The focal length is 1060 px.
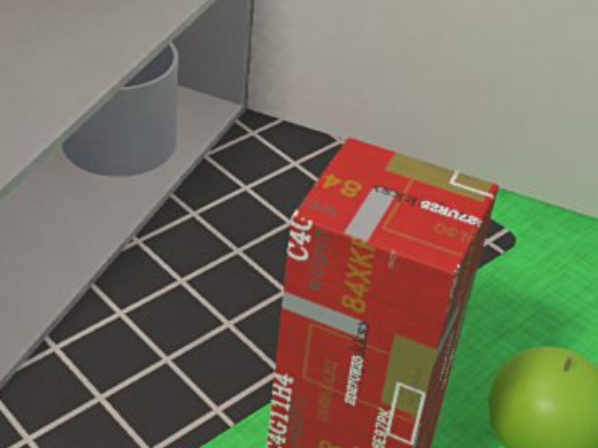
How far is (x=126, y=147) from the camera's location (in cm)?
75.6

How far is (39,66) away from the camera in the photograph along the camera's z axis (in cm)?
63.8

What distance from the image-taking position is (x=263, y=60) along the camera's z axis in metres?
0.824

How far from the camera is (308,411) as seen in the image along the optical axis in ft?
1.750

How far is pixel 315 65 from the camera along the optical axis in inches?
31.77

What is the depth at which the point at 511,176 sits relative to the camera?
31.37 inches

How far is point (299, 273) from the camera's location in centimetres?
47.9
